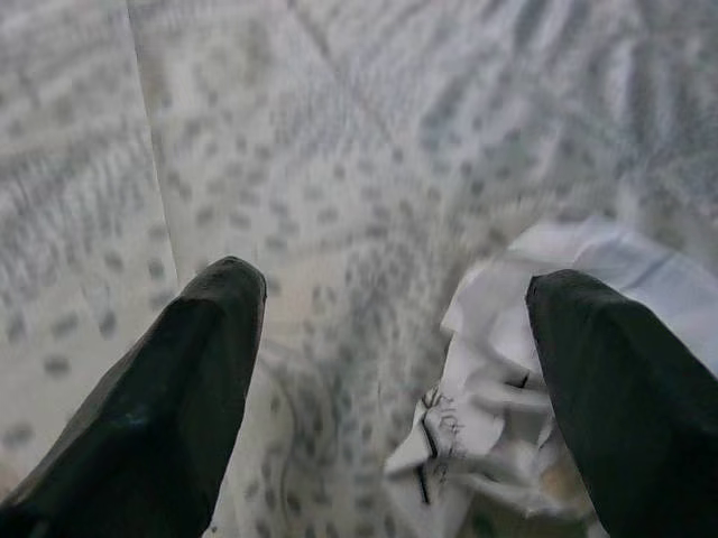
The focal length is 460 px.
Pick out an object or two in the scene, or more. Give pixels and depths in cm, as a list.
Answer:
- crumpled paper (527,414): 9.9 cm

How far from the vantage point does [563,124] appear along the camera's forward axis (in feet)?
0.682

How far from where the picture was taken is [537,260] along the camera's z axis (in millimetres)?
118

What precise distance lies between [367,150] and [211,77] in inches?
3.80

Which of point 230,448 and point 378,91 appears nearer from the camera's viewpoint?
point 230,448

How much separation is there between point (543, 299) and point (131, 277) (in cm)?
12.6

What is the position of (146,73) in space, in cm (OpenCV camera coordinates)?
(-10.7, -9.8, 23.0)

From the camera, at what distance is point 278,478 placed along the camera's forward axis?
114mm

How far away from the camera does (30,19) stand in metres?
0.266

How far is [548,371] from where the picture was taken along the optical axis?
0.316 feet

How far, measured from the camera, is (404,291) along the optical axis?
14.9cm

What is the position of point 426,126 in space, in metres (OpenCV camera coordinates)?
(0.031, -0.063, 0.205)

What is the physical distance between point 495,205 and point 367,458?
0.345ft

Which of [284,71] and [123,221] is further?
[284,71]

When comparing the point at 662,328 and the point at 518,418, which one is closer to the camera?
the point at 662,328

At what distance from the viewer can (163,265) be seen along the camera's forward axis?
0.503 ft

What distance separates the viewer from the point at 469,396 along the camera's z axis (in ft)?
0.347

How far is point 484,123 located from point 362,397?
141 millimetres
